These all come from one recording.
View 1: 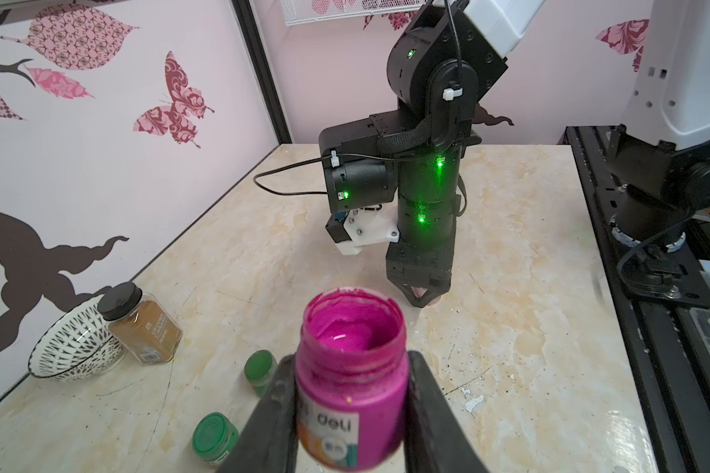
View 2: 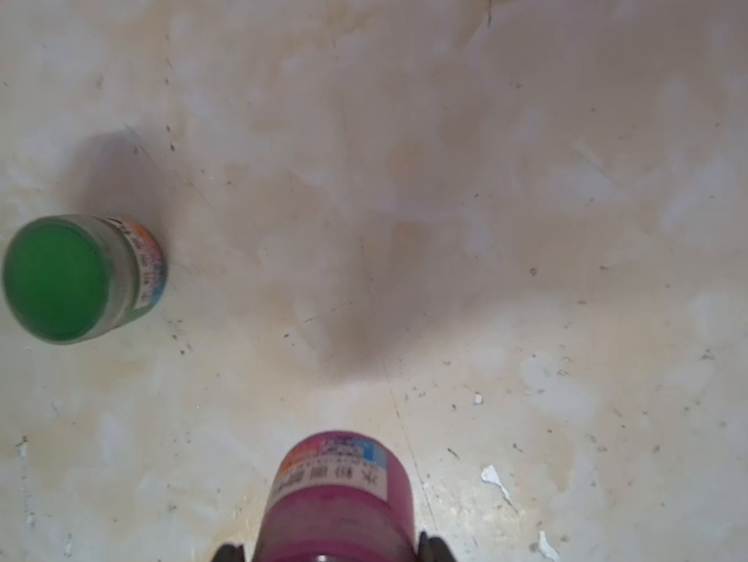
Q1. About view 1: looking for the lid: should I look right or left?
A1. left

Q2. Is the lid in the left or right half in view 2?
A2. left

